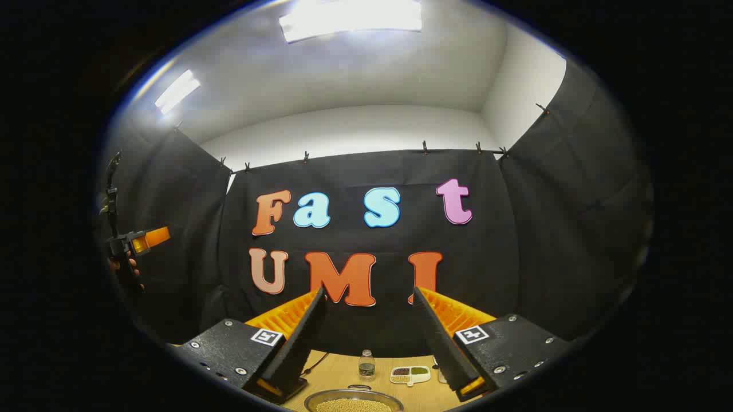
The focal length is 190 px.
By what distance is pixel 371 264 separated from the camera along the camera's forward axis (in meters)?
0.746

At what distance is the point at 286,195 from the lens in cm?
90.7

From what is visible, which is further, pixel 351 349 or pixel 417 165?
pixel 417 165

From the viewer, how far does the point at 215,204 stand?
0.848 metres

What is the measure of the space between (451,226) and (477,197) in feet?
0.785

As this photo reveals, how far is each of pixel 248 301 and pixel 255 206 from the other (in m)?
0.589

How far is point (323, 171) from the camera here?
961mm

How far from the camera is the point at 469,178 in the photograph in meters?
0.862

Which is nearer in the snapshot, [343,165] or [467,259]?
[467,259]

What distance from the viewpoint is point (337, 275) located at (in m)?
0.740

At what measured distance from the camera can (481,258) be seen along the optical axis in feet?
2.250

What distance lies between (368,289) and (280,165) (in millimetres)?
925

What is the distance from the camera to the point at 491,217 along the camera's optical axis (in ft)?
2.463

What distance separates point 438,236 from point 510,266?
0.417m

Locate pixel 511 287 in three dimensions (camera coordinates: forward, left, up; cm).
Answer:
(59.8, -67.9, -41.4)

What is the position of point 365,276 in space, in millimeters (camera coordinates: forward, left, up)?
(731, 11, -318)
